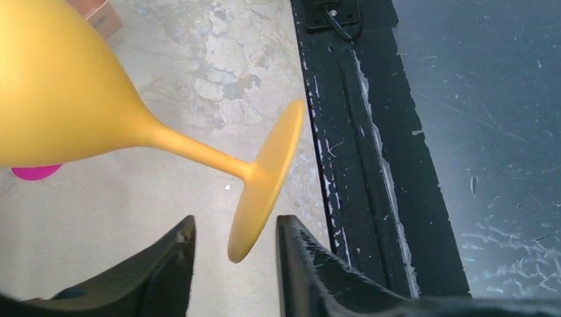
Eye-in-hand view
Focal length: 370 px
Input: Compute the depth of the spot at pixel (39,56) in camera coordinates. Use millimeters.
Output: Approximately 119mm.
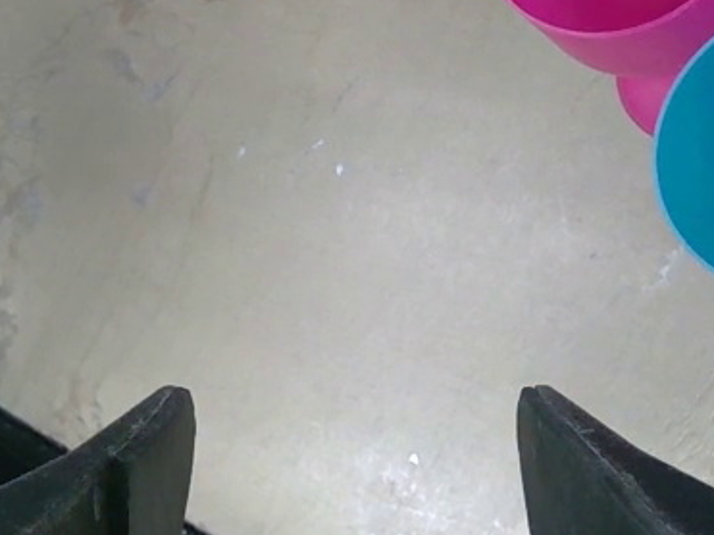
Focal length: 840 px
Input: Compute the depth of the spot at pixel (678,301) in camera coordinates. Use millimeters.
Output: Approximately 377mm.
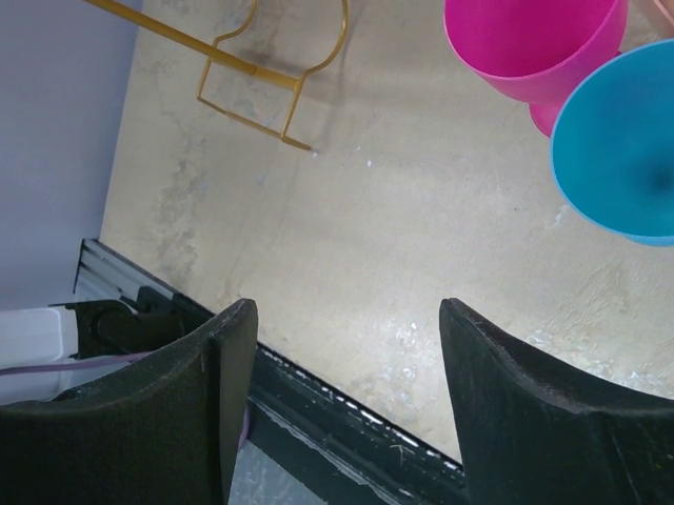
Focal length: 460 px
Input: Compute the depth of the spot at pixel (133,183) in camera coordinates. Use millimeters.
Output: Approximately 708mm.
